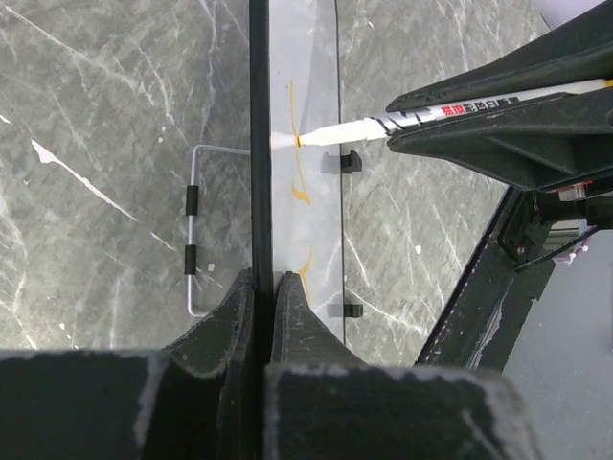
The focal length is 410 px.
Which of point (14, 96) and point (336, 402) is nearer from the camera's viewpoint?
point (336, 402)

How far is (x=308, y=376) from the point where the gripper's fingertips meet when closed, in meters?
0.115

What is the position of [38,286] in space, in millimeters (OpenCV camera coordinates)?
(-208, 43, 310)

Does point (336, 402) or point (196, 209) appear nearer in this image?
point (336, 402)

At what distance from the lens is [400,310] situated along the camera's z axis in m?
0.469

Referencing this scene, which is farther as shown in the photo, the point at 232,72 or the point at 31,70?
the point at 232,72

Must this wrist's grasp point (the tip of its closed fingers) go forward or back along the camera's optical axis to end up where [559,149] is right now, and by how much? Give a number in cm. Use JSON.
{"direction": "forward", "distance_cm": 3.0}

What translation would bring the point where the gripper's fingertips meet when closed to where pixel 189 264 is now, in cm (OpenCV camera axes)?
(-9.2, 1.2, 21.4)

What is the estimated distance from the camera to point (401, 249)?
47.6cm

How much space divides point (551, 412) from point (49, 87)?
701 millimetres

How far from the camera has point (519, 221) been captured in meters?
0.557

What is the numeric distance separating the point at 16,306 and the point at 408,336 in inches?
15.00

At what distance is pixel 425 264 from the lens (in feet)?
1.608

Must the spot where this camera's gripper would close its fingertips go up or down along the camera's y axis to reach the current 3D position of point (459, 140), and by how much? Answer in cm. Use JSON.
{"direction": "up", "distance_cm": 5.5}

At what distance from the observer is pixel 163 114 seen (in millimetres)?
362

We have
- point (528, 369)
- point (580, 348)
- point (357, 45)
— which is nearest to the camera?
point (357, 45)

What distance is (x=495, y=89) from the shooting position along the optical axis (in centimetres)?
16.6

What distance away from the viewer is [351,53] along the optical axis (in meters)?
0.461

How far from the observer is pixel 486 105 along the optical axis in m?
0.167

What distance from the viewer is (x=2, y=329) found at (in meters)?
0.297

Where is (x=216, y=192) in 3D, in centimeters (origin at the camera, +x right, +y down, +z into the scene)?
(-8.3, -3.5, 38.0)

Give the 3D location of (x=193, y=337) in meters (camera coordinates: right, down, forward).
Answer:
(-0.024, 0.023, 0.086)

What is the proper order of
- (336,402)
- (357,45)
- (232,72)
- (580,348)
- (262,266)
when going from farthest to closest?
(580,348) > (357,45) > (232,72) > (262,266) > (336,402)

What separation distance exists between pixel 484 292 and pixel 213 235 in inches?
13.84

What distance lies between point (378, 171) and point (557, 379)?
40.4cm

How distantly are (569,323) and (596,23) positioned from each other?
572 mm

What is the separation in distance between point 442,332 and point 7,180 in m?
0.461
